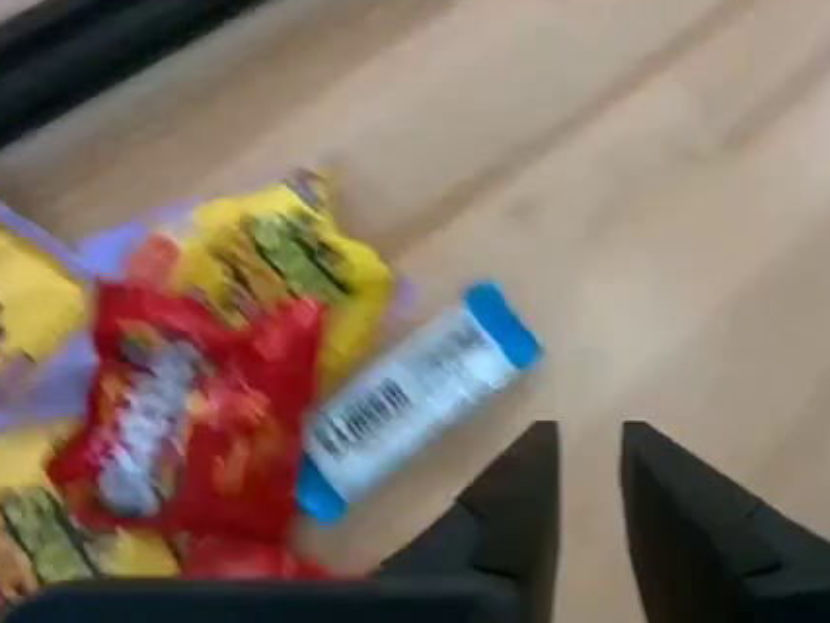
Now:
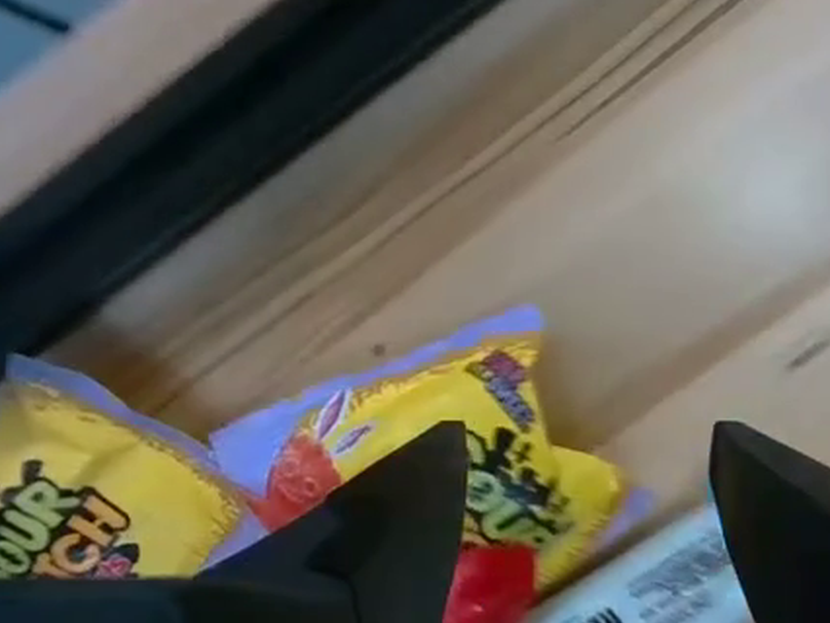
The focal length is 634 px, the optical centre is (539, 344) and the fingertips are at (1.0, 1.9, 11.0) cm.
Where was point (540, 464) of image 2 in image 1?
[332, 238]
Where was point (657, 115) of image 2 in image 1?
[406, 56]
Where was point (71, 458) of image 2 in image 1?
out of view
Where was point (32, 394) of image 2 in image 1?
out of view
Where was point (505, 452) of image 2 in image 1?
[307, 229]
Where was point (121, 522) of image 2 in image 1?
out of view
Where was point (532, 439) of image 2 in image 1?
[324, 220]
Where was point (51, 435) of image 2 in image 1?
out of view
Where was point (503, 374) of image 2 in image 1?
[305, 185]
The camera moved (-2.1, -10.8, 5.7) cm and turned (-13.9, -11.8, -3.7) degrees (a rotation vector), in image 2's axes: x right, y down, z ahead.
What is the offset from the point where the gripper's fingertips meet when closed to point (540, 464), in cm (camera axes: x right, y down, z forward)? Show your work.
Match in image 1: (332, 238)
Lens distortion: small
With the camera's turn undone = (332, 238) rotated by (13.9, 11.8, 3.7) degrees = (472, 69)
Parallax in y = 69 − 464 = -395 px
Pixels from centre = 69 − 344 = -275 px
Depth = (focal length × move down − pixels from centre × move ahead) ÷ parallax = (634 × (-10.8) − (-275) × 5.7) ÷ (-395) = (-6847.2 − (-1567.5)) ÷ (-395) = -5279.7 ÷ (-395) = 13.4 cm
Right of the camera = (x − centre x) × depth ÷ focal length = (540 − 539) × 13.4 ÷ 634 = 0.0 cm
Down from the camera = (y − centre y) × depth ÷ focal length = (464 − 344) × 13.4 ÷ 634 = 2.5 cm
Offset = (right, down, depth) − fingertips = (0.0, 2.5, 13.4) − (1.0, 1.9, 11.0) = (-1.0, 0.6, 2.4) cm
Between the fingers? no
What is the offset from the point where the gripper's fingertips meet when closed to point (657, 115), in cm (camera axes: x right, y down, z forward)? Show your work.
Match in image 1: (406, 56)
Lens distortion: small
With the camera's turn undone = (406, 56) rotated by (13.9, 11.8, 3.7) degrees = (555, -154)
Parallax in y = -154 − 115 = -269 px
Pixels from centre = -154 − 344 = -498 px
Depth = (focal length × move down − pixels from centre × move ahead) ÷ parallax = (634 × (-10.8) − (-498) × 5.7) ÷ (-269) = (-6847.2 − (-2838.6)) ÷ (-269) = -4008.6 ÷ (-269) = 14.9 cm
Right of the camera = (x − centre x) × depth ÷ focal length = (657 − 539) × 14.9 ÷ 634 = 2.8 cm
Down from the camera = (y − centre y) × depth ÷ focal length = (115 − 344) × 14.9 ÷ 634 = -5.4 cm
Offset = (right, down, depth) − fingertips = (2.8, -5.4, 14.9) − (1.0, 1.9, 11.0) = (1.8, -7.3, 3.9) cm
Between the fingers? no
